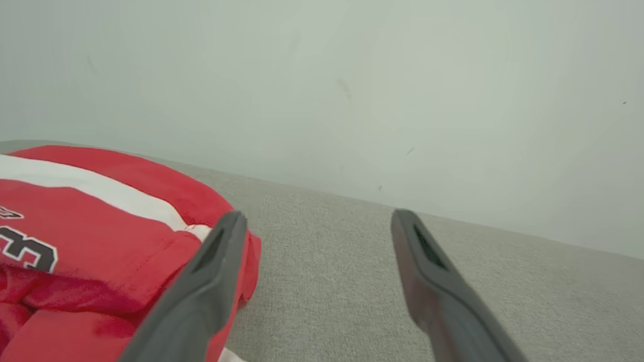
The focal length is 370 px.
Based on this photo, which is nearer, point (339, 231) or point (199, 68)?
point (339, 231)

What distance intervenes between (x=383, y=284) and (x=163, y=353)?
0.24 meters

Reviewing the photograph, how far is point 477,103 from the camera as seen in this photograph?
0.64 m

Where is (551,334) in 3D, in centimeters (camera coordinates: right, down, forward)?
(17.9, 12.1, 29.2)

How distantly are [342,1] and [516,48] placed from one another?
297mm

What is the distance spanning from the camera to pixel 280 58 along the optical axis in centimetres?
55.9

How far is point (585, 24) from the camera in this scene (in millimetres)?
589

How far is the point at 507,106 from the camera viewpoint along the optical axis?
0.65 meters

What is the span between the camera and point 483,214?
748mm

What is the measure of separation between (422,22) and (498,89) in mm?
184

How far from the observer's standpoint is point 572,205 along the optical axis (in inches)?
30.32

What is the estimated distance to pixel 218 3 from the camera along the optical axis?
0.51 metres

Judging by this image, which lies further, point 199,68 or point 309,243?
point 199,68

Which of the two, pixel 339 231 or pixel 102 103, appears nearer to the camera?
pixel 339 231

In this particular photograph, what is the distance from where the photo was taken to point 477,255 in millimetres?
372

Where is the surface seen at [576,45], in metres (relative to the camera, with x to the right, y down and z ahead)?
(0.422, -0.225, 0.604)

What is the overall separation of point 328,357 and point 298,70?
0.45 m

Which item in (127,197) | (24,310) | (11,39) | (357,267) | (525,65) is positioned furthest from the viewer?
(525,65)

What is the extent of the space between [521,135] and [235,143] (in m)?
0.52

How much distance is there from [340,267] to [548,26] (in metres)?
0.56

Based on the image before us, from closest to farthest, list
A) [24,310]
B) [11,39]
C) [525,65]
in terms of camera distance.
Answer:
[24,310]
[11,39]
[525,65]

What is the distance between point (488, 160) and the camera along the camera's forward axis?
693mm

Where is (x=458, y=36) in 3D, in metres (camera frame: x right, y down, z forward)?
(0.216, -0.227, 0.577)
